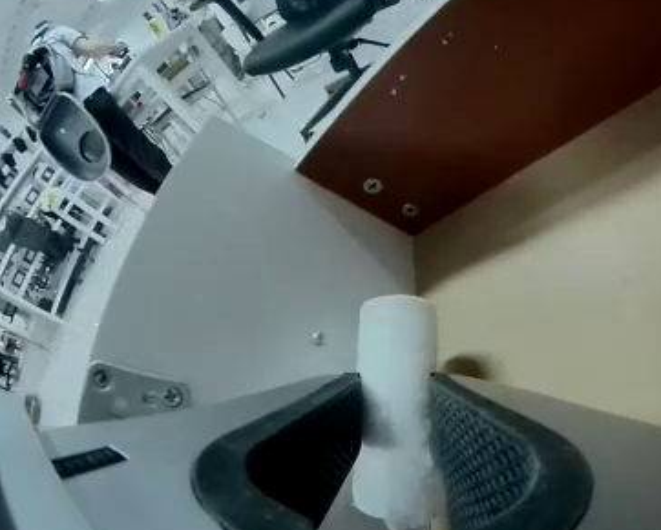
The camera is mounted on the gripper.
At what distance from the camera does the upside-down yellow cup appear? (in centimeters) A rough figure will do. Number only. not visible
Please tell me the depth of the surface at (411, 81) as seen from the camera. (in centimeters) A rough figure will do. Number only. 10
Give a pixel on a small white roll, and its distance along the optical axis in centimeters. (395, 335), 11 centimetres
